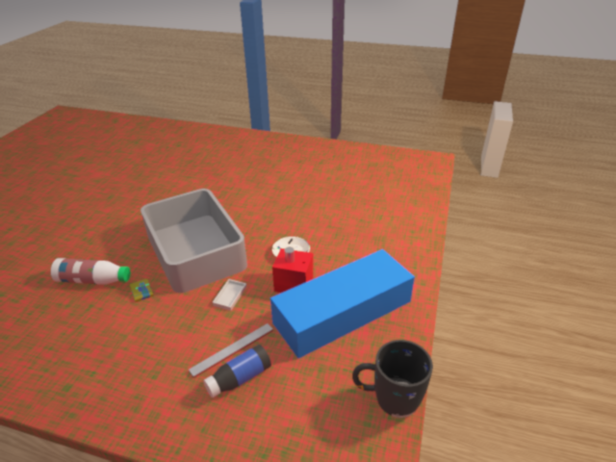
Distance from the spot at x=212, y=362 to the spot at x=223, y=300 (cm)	14.7 centimetres
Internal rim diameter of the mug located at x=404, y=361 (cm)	7.5 centimetres
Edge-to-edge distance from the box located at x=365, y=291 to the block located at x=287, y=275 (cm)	2.4 centimetres
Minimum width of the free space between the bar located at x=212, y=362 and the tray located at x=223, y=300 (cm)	7.4 centimetres
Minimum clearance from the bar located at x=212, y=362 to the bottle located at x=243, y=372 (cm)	2.9 centimetres
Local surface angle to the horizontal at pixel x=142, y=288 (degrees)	0 deg
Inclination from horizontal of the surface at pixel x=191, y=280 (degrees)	90 deg
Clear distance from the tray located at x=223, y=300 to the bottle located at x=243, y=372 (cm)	12.1 centimetres
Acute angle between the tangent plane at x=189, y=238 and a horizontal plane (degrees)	0 deg
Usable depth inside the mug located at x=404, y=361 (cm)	8.8 centimetres
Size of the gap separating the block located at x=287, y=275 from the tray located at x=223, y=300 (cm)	5.7 centimetres
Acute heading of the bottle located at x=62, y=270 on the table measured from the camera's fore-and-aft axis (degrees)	83 deg
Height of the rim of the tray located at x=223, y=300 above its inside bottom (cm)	0.8 centimetres
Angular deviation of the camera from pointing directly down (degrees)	52 deg
